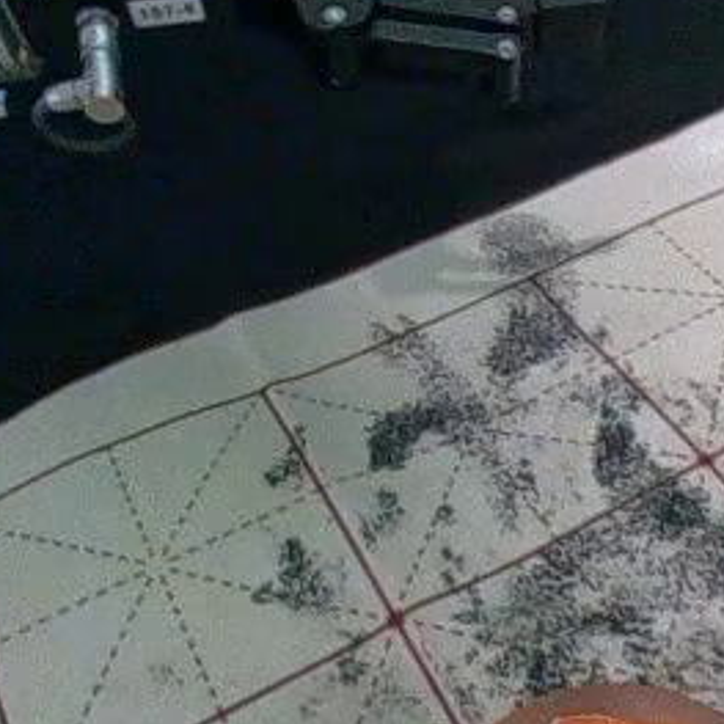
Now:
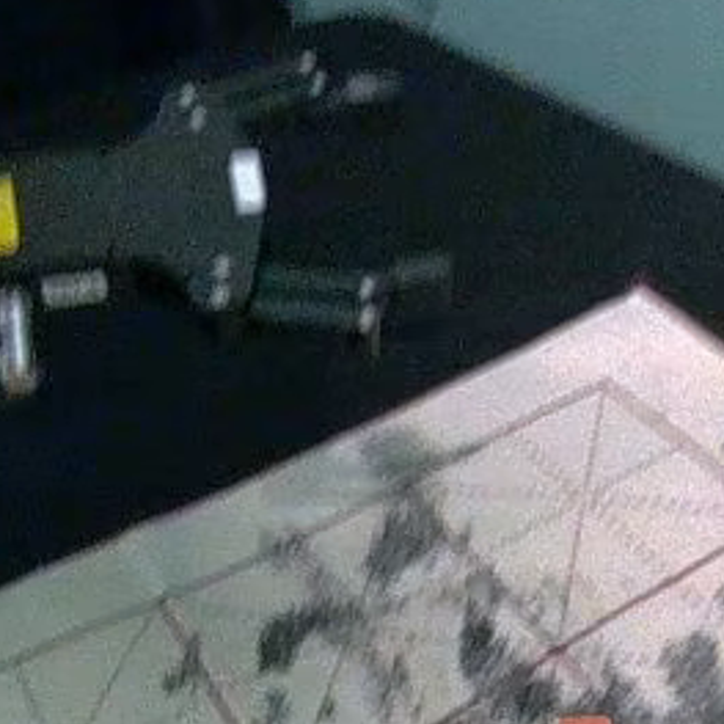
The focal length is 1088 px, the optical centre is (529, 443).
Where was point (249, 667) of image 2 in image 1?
[358, 464]
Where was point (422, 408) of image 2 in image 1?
[552, 197]
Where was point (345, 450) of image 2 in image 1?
[465, 238]
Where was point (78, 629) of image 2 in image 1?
[174, 415]
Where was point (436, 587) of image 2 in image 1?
[567, 388]
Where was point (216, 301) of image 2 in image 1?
[329, 17]
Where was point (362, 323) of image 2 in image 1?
[500, 49]
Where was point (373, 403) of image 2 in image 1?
[496, 190]
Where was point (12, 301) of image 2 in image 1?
[95, 23]
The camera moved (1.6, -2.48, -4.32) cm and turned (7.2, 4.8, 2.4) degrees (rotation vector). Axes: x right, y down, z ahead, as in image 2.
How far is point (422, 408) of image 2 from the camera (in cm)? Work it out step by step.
Same point in image 1: (552, 197)
Lens distortion: small
With the camera's turn undone = (552, 197) rotated by (-7.2, -4.8, -2.4) degrees = (454, 338)
Shift in y = 338 - 408 = -70 px
Pixels from centre = 338 - 443 = -105 px
Depth = (focal length * move down - pixels from centre * move ahead) / shift = (1088 * (-2.48) - (-105) * (-4.32)) / (-70) = (-2698.24 - 453.6) / (-70) = -3151.84 / (-70) = 45.0 cm
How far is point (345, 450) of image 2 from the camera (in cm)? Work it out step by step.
Same point in image 1: (465, 238)
Lens distortion: small
With the camera's turn undone = (465, 238) rotated by (-7.2, -4.8, -2.4) degrees = (369, 381)
Shift in y = 381 - 450 = -69 px
Pixels from centre = 381 - 443 = -62 px
Depth = (focal length * move down - pixels from centre * move ahead) / shift = (1088 * (-2.48) - (-62) * (-4.32)) / (-69) = (-2698.24 - 267.84) / (-69) = -2966.08 / (-69) = 43.0 cm
